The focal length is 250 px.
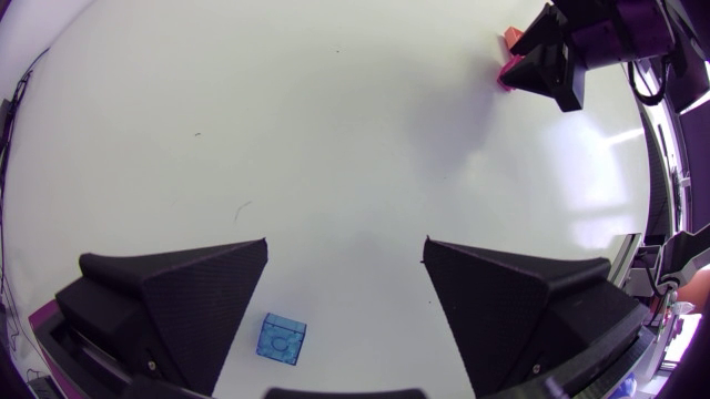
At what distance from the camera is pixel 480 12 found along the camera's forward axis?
250 millimetres

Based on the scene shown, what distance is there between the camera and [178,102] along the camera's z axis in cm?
19.2

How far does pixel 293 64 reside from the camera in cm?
20.7

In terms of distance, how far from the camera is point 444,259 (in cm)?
9.1

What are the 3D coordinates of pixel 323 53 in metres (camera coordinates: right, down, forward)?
(-0.018, -0.117, 0.212)

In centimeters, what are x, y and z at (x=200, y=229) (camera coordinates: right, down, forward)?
(-11.4, 4.0, 17.6)

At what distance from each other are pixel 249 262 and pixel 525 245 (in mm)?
245

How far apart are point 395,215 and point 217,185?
0.466ft

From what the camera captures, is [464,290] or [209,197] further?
[209,197]

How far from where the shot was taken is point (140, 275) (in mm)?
40

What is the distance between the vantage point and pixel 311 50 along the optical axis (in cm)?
21.2

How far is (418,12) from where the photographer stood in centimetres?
23.5

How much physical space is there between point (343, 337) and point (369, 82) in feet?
0.704

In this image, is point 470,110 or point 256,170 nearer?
point 256,170

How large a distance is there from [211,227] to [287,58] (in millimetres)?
161

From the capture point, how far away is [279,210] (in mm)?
185

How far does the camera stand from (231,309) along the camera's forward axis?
0.076 metres

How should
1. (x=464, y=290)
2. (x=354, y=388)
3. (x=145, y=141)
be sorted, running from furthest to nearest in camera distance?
(x=145, y=141) > (x=354, y=388) > (x=464, y=290)

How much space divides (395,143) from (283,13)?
18.0 cm

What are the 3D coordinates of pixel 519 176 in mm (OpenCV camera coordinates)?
(178, -4, 209)

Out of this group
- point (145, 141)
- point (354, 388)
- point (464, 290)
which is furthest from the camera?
point (145, 141)

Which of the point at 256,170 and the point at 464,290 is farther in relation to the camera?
the point at 256,170

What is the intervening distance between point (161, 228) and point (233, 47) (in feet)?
0.597
